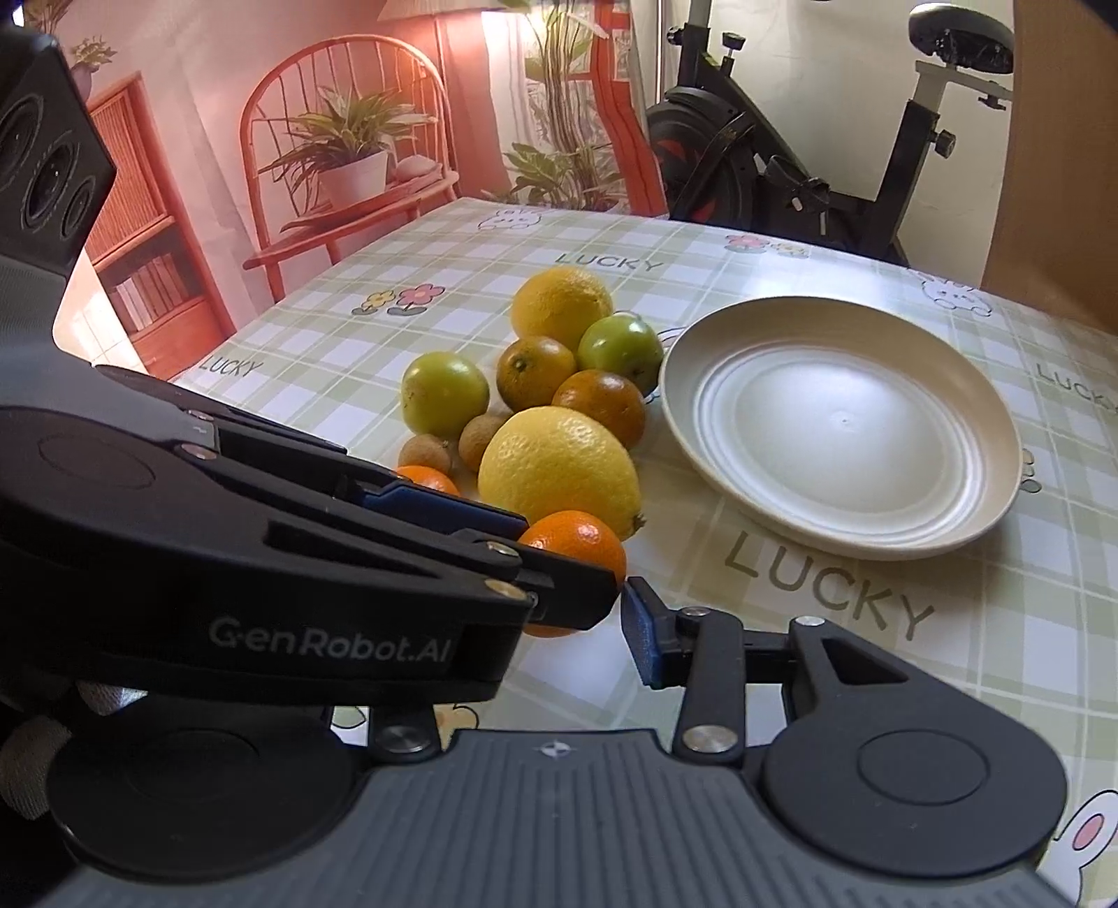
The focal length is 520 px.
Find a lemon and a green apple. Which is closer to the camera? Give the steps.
Lemon: pixel (549, 462), depth ~ 17.6 cm
Green apple: pixel (622, 345), depth ~ 24.5 cm
Comparison: 17.6 < 24.5
Answer: lemon
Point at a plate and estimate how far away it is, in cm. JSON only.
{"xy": [864, 439], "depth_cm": 22.3}
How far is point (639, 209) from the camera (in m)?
1.130
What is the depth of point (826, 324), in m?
0.277
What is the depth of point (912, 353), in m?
0.246
